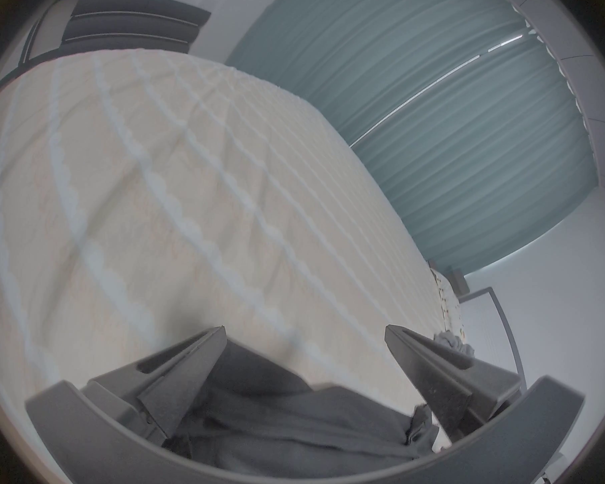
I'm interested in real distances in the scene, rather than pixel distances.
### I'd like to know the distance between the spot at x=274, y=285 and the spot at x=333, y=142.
76.2 centimetres

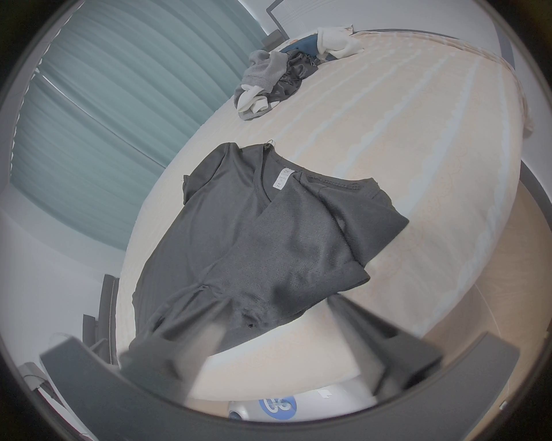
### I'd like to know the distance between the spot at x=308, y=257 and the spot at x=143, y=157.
183.0 centimetres

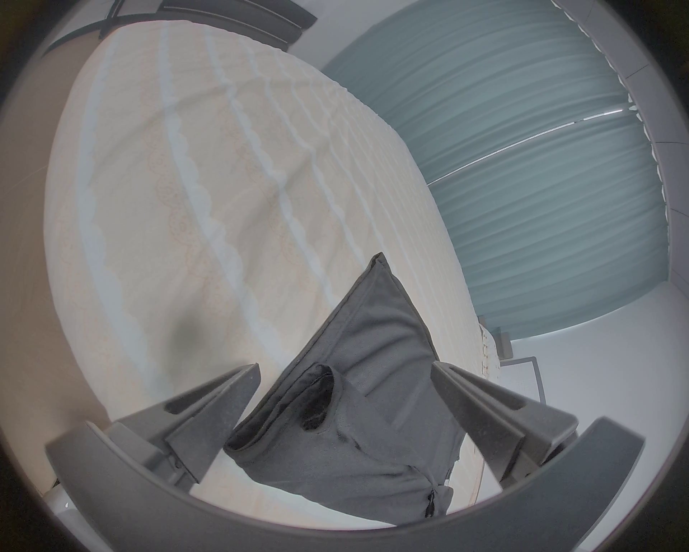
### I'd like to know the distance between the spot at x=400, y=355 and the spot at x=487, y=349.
133.3 centimetres

